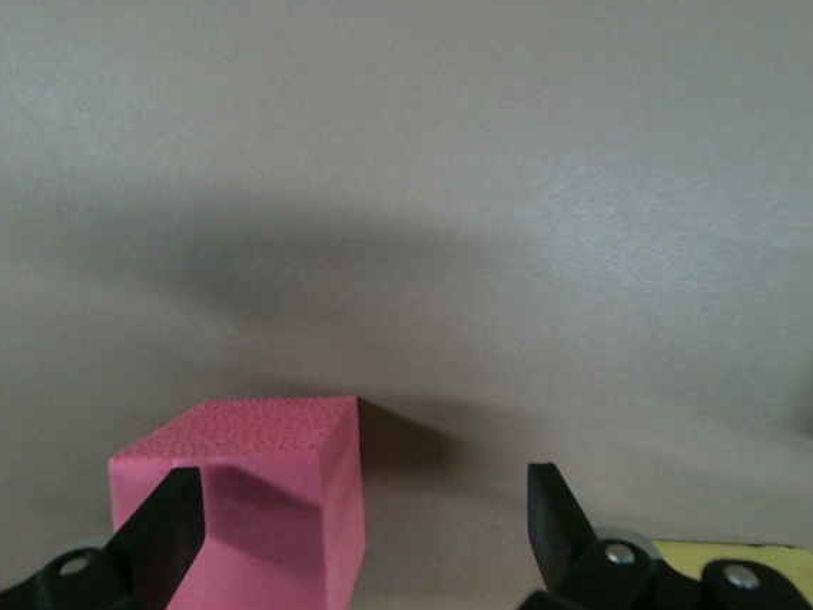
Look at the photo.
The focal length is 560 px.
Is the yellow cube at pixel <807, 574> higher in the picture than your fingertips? no
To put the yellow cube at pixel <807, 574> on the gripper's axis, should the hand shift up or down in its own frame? down
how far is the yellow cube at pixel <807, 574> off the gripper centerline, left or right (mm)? 144 to the right
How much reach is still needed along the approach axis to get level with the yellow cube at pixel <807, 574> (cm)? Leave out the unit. 1.1
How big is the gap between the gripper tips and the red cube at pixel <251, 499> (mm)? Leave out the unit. 34
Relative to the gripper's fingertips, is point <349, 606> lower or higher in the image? lower
